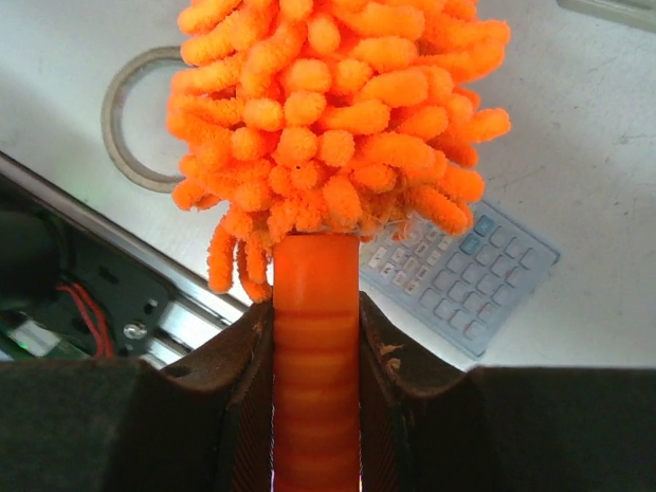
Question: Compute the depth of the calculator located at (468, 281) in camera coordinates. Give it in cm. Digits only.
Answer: 24.1

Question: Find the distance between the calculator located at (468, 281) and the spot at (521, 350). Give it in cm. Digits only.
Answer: 5.9

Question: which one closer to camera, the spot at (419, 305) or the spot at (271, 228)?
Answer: spot at (271, 228)

